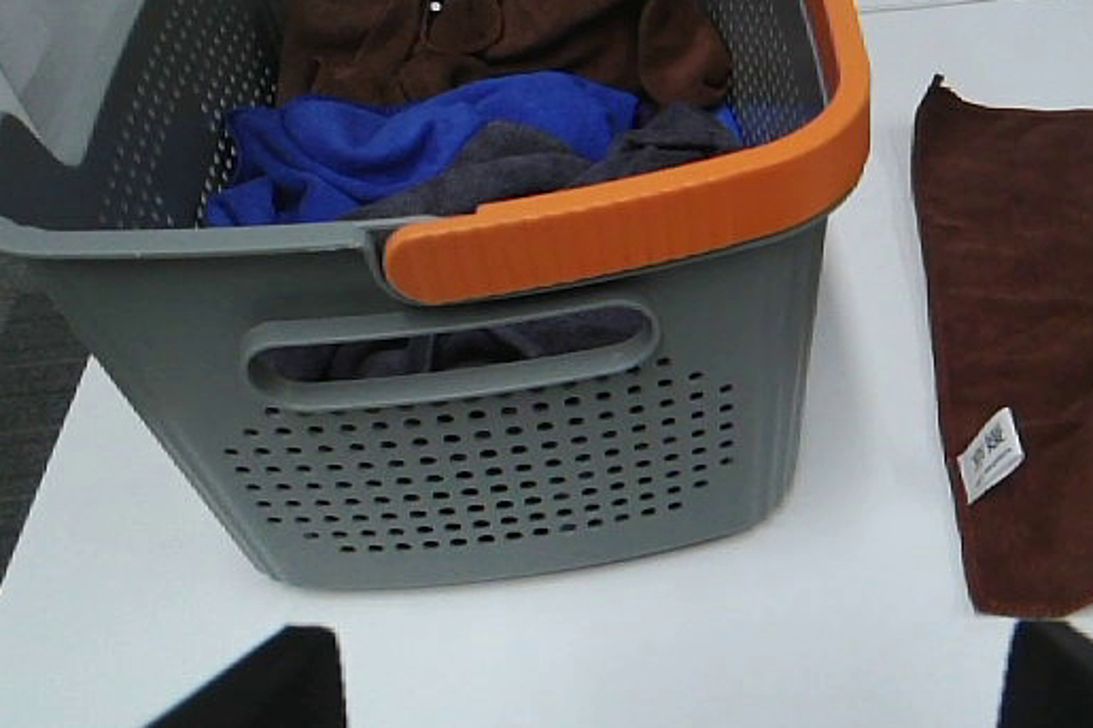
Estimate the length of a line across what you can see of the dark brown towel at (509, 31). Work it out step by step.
Real size ≈ 21.7 cm
Edges: (285, 30), (716, 33)
Size in the image = √((716 − 285)² + (33 − 30)²) = 431 px
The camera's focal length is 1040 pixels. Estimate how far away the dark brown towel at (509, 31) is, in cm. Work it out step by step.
Depth = focal length × real size / size in the image = 1040 × 21.7 / 431 = 52.4 cm
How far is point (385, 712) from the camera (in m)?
0.388
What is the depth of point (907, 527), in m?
0.430
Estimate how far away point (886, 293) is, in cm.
52.3
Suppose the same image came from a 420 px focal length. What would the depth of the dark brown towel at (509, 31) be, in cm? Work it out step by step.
Depth = focal length × real size / size in the image = 420 × 21.7 / 431 = 21.1 cm
